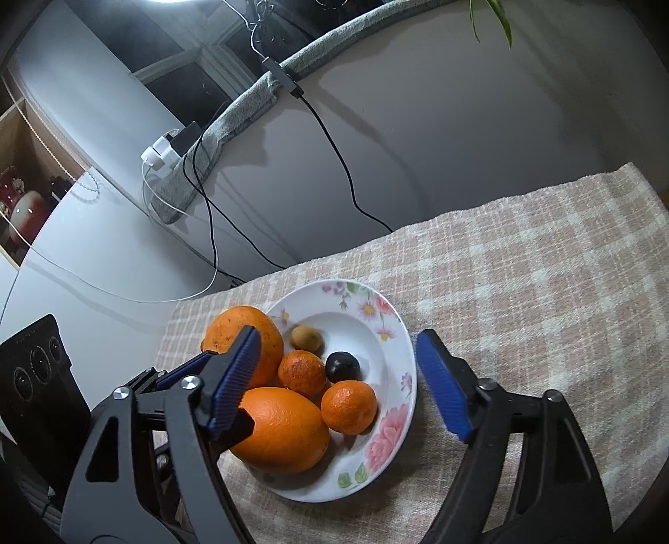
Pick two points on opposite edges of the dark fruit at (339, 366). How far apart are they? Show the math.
True span ≈ 2.4 cm
Edge pixels: (325, 368), (359, 364)
Span in pixels = √((359 − 325)² + (368 − 364)²) = 34 px
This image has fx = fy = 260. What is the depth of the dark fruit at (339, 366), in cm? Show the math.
Depth = focal length × true span ÷ span in pixels = 260 × 2.4 ÷ 34 = 18.4 cm
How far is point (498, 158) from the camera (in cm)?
29.7
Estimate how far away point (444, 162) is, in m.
0.328
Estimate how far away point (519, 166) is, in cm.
29.4
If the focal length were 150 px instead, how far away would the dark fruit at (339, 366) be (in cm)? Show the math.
Depth = focal length × true span ÷ span in pixels = 150 × 2.4 ÷ 34 = 10.6 cm
